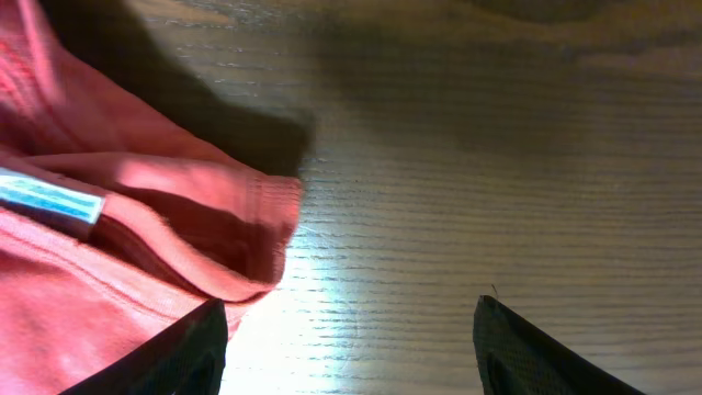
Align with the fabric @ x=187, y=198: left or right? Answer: left
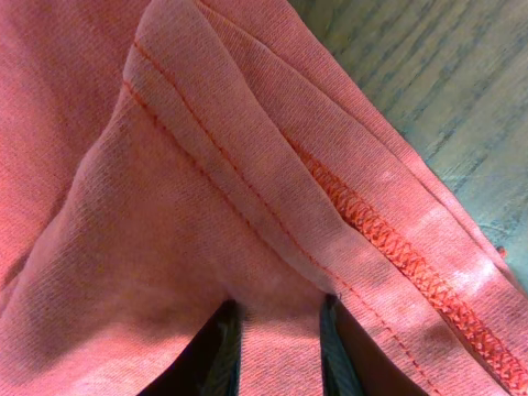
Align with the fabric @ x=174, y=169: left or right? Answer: left
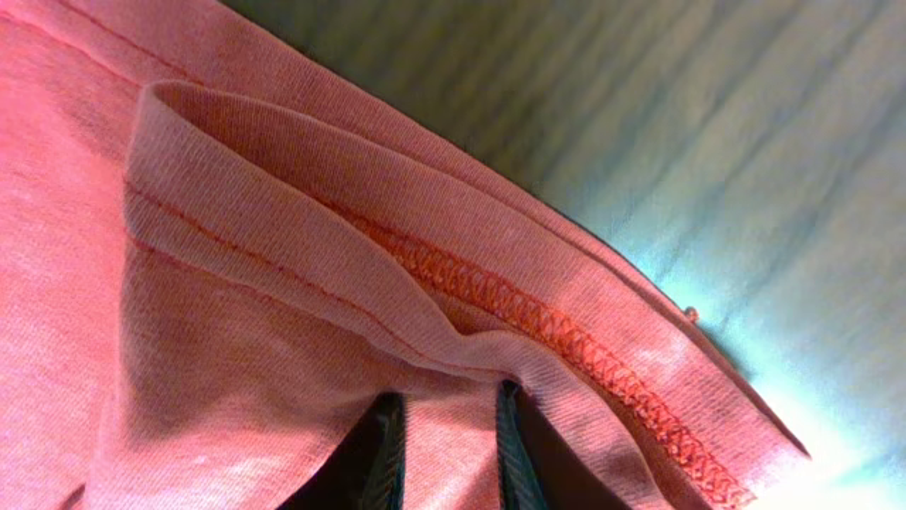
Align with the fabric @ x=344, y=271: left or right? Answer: left
